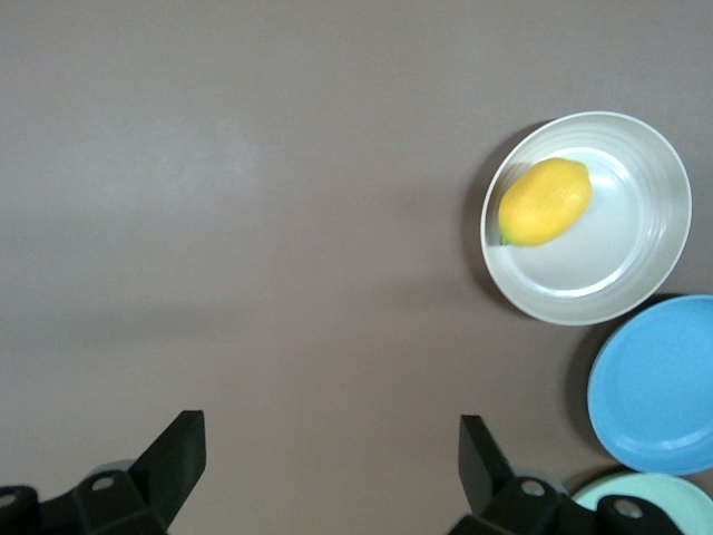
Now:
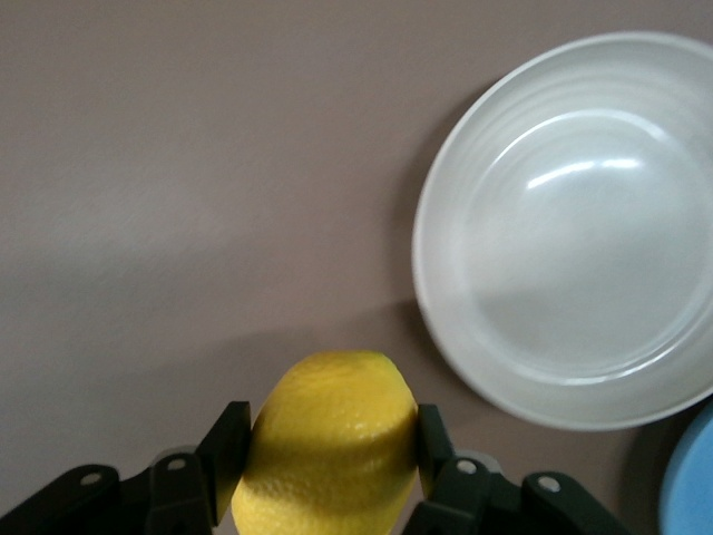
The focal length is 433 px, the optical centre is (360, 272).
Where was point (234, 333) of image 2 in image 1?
[365, 246]
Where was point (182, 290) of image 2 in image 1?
[340, 216]
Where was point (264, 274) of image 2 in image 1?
[389, 214]
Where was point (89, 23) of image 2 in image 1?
[318, 55]
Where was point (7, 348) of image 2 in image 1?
[228, 236]
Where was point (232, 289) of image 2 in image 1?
[369, 219]
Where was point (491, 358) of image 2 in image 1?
[511, 278]
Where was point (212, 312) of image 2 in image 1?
[355, 232]
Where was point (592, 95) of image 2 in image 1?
[588, 140]
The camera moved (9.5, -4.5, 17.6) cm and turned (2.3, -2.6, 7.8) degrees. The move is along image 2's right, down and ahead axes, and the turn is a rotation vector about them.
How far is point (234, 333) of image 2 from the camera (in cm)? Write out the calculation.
In image 1: (365, 246)
Lens distortion: small
With the camera's turn undone = (365, 246) rotated by (-2.3, 2.6, -7.8) degrees = (382, 262)
Shift in x = 382 - 234 = 148 px
Pixels from centre = 382 - 360 = 22 px
Depth = (focal length * move right - pixels from centre * move ahead) / shift = (433 * 9.5 - 22 * 17.6) / 148 = (4113.5 - 387.2) / 148 = 3726.3 / 148 = 25.2 cm
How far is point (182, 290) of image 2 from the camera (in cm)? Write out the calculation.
In image 1: (340, 216)
Lens distortion: small
With the camera's turn undone = (340, 216) rotated by (-2.3, 2.6, -7.8) degrees = (353, 235)
Shift in x = 353 - 182 = 171 px
Pixels from centre = 353 - 360 = -7 px
Depth = (focal length * move right - pixels from centre * move ahead) / shift = (433 * 9.5 - (-7) * 17.6) / 171 = (4113.5 - (-123.2)) / 171 = 4236.7 / 171 = 24.8 cm
